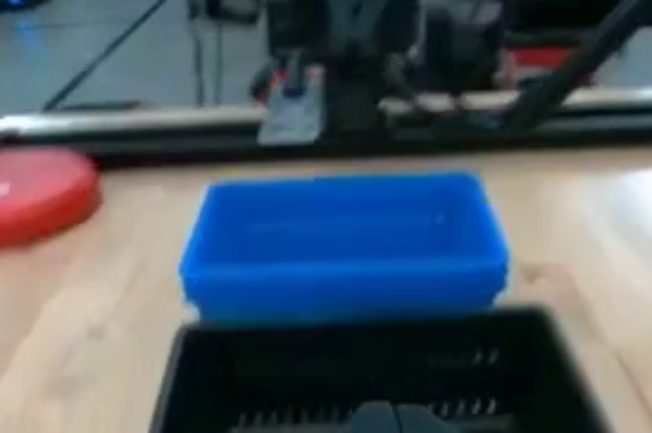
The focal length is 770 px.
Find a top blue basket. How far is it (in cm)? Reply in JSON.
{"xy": [348, 227], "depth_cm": 45.3}
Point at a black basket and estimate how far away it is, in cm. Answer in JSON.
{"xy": [262, 388], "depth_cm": 33.5}
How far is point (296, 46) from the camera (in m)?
0.472
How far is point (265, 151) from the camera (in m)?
0.665
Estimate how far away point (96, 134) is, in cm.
71.8
